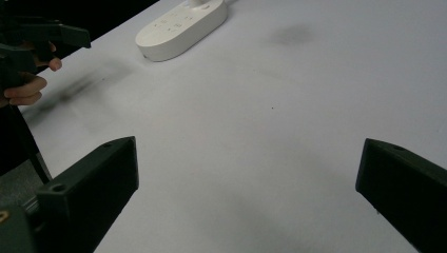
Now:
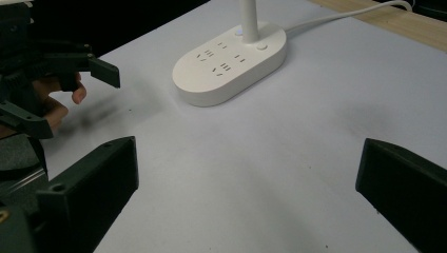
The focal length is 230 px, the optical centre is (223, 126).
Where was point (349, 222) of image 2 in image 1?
[286, 91]
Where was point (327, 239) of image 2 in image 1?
[272, 105]
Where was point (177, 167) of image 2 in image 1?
[149, 100]
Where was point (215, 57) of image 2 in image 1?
[169, 22]
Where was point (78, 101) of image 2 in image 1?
[55, 68]
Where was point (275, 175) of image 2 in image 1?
[228, 82]
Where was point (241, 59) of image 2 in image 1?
[190, 18]
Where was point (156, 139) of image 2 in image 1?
[129, 90]
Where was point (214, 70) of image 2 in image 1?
[169, 29]
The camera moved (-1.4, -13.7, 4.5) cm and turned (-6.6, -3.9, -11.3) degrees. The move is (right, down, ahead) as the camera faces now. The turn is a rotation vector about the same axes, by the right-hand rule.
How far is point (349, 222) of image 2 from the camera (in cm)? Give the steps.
Match in image 1: (286, 91)
Lens distortion: small
Without the rotation = (286, 91) rotated by (6.6, 3.9, 11.3) degrees = (313, 78)
Parallax in y = 78 − 222 = -144 px
Pixels from centre = 78 − 126 = -48 px
Depth = (focal length × move down − pixels from centre × move ahead) / parallax = (230 × (-13.7) − (-48) × 4.5) / (-144) = (-3151 − (-216)) / (-144) = -2935 / (-144) = 20.4 cm
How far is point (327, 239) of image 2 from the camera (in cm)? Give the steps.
Match in image 1: (272, 105)
Lens distortion: small
Without the rotation = (272, 105) rotated by (6.6, 3.9, 11.3) degrees = (295, 89)
Parallax in y = 89 − 239 = -150 px
Pixels from centre = 89 − 126 = -37 px
Depth = (focal length × move down − pixels from centre × move ahead) / parallax = (230 × (-13.7) − (-37) × 4.5) / (-150) = (-3151 − (-166.5)) / (-150) = -2984.5 / (-150) = 19.9 cm
